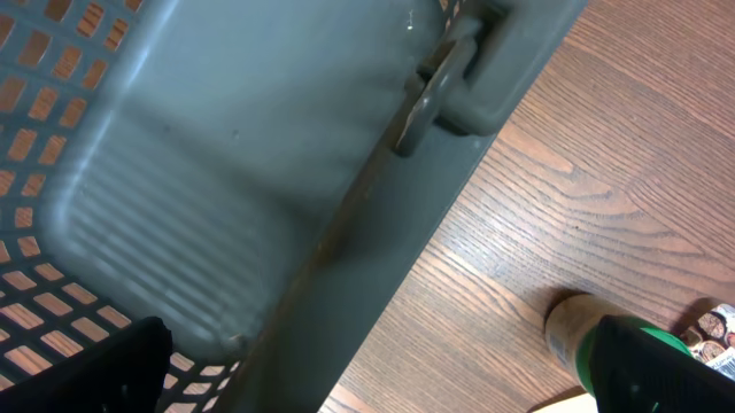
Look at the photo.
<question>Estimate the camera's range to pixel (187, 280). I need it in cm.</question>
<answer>It's roughly 32.7 cm from the lens.</answer>
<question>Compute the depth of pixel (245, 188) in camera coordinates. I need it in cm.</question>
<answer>Somewhere near 31.8 cm.</answer>
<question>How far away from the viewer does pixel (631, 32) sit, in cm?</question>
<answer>It's about 31.3 cm away.</answer>
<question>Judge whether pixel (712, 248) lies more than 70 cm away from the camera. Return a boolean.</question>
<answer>False</answer>
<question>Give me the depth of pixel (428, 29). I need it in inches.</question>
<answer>Around 11.7 in.</answer>
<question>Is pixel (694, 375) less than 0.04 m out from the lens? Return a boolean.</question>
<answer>False</answer>
